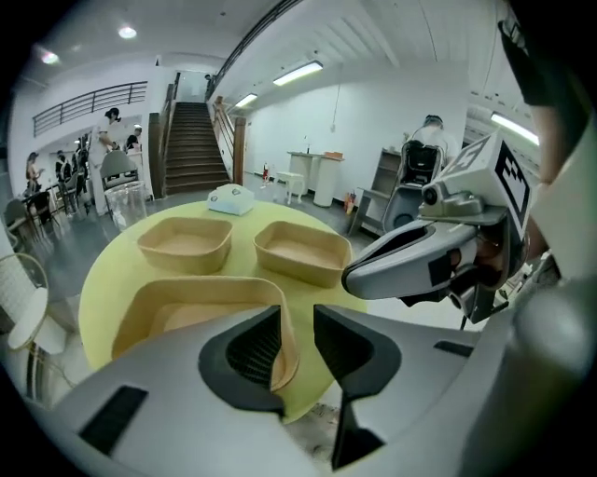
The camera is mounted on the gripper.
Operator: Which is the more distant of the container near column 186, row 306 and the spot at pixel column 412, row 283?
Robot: The container near column 186, row 306
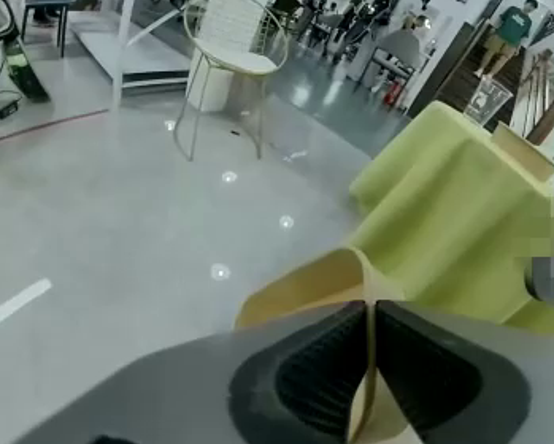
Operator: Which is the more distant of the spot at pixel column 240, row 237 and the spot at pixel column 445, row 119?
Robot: The spot at pixel column 240, row 237
